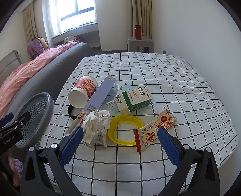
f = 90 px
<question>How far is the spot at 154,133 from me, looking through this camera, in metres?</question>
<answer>0.172</answer>
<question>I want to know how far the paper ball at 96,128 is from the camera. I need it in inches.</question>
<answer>6.1</answer>
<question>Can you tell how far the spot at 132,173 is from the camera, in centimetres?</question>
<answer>13.4</answer>
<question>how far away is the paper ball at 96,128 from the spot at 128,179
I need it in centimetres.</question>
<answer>11.6</answer>
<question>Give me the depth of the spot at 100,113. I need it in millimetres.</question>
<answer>181</answer>
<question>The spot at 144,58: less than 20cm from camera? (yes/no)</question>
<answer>No</answer>
